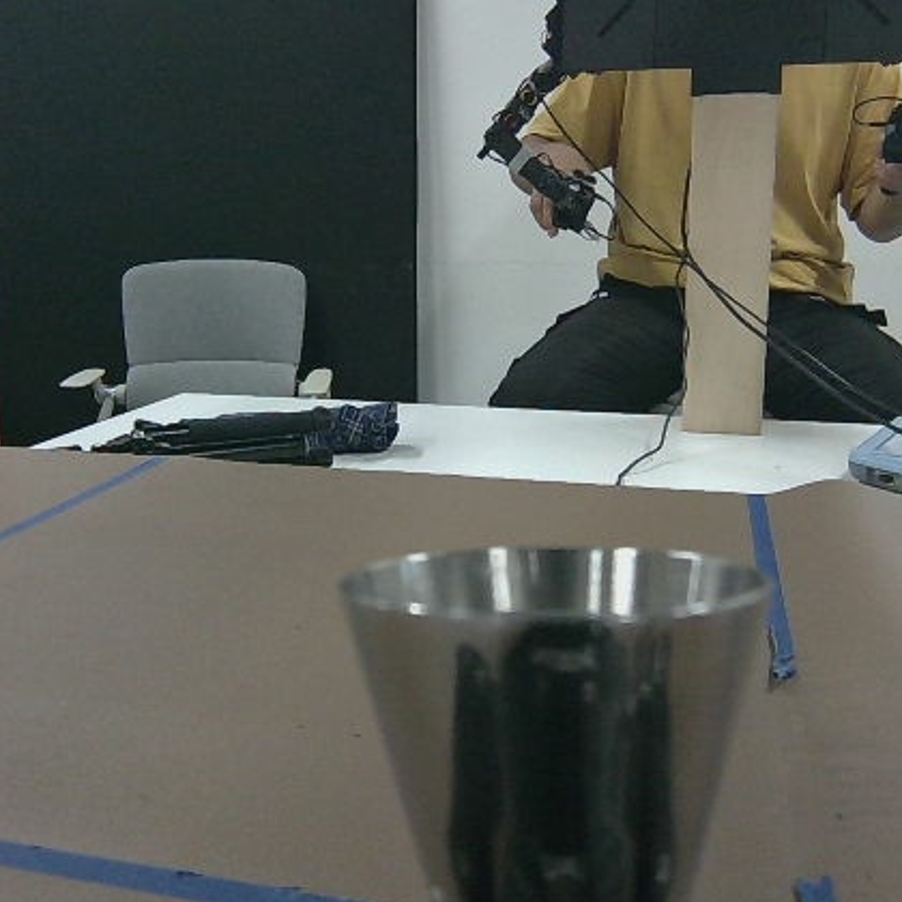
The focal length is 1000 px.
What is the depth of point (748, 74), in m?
1.123
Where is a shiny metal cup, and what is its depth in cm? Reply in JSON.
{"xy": [510, 690], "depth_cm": 19.6}
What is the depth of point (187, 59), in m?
2.415
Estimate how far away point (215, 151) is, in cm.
244.5
